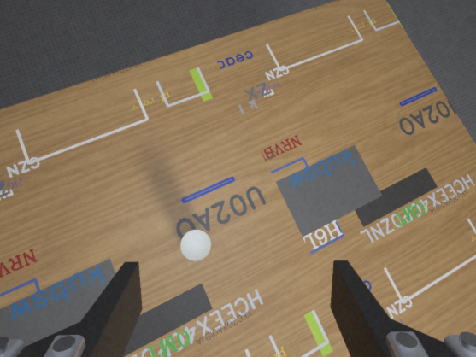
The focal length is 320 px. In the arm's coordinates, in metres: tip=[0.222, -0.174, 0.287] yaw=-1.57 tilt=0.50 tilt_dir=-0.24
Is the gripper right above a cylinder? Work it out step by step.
Cylinder: at (196, 245)
Where the gripper would land: (207, 253)
Gap right in the image ≈ -0.012 m
Gap up in the image ≈ 0.008 m
Image right, in the arm's axes = (cos(yaw), sin(yaw)) = (cos(-1.57), sin(-1.57)) = (0.001, -1.000)
Image up, in the arm's axes = (-sin(yaw), cos(yaw)) = (1.000, 0.001)
Move = gap right × image right + gap up × image up = -0.012 × (0.001, -1.000) + 0.008 × (1.000, 0.001) = (0.008, 0.012) m
New position = tip + move = (0.222, -0.174) + (0.008, 0.012) = (0.230, -0.162) m
Length of the move = √(0.008² + 0.012²) = 0.014 m
Lined up (within 0.02 m)? 0.014 < 0.02, so yes
